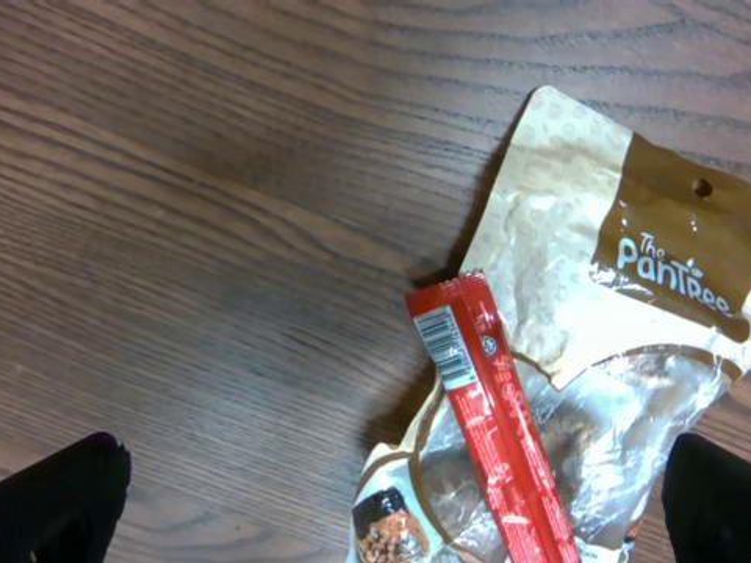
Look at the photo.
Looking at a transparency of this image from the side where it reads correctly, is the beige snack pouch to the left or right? right
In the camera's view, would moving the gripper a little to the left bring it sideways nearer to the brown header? no
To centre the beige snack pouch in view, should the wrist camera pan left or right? right
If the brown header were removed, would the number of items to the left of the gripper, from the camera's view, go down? no
